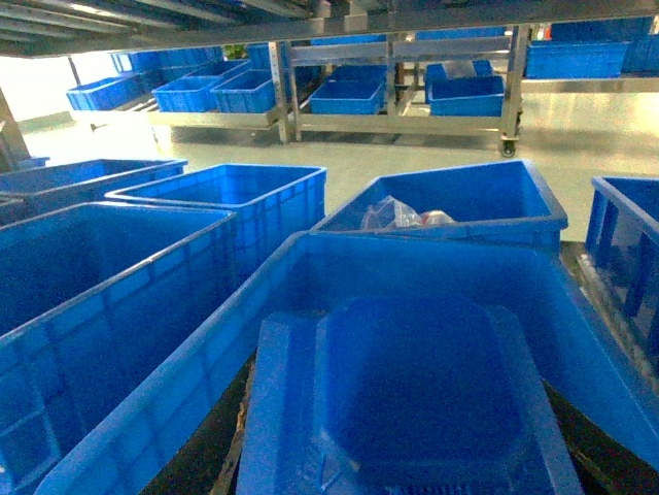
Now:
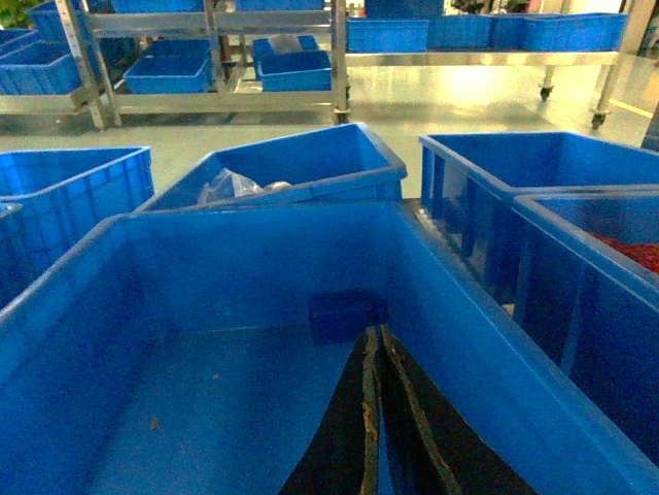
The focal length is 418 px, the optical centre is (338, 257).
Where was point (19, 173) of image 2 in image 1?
[227, 182]
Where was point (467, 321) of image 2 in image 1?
[607, 383]
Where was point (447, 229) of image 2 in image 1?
[611, 280]
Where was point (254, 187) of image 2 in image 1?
[413, 214]
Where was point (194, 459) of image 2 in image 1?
hidden
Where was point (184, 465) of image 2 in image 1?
hidden
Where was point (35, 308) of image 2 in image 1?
[249, 299]
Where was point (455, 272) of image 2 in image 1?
[602, 334]
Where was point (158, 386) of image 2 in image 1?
hidden
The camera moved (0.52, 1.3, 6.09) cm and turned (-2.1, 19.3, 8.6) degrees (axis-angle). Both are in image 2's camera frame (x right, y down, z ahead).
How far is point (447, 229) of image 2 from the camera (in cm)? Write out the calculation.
Same point in image 1: (611, 280)
Lens distortion: small
With the camera's turn undone = (611, 280) rotated by (2.1, -19.3, -8.6) degrees = (441, 237)
Disparity in y = 237 - 229 = 8 px, too small to triangulate
Depth: about 78.0 cm
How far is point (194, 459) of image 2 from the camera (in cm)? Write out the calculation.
Same point in image 1: hidden, so can't triangulate
Depth: about 35.5 cm
